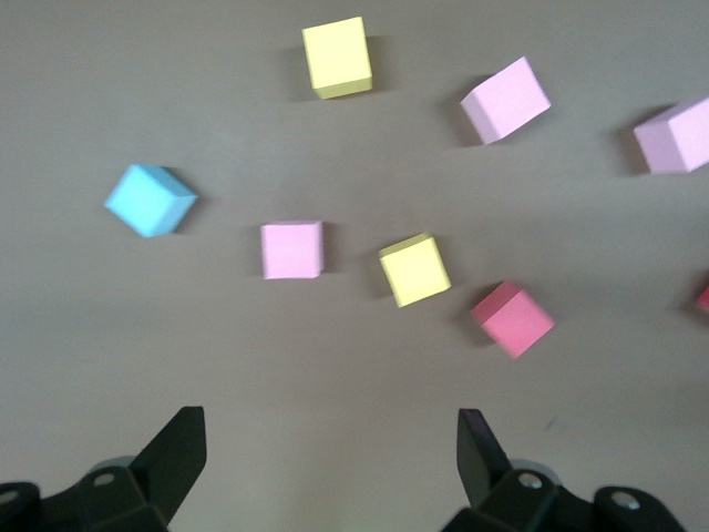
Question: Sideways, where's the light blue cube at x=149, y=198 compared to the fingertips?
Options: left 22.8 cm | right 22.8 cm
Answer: left 22.8 cm

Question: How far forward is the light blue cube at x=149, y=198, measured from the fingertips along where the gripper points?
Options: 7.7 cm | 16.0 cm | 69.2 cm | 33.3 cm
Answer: 33.3 cm

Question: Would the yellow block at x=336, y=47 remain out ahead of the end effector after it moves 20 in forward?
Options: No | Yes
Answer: No

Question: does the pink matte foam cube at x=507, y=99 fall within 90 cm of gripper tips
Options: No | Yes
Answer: Yes

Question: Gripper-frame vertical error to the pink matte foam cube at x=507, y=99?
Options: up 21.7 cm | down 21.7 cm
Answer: up 21.7 cm

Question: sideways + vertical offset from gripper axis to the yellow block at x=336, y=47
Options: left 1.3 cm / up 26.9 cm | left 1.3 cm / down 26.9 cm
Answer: left 1.3 cm / up 26.9 cm

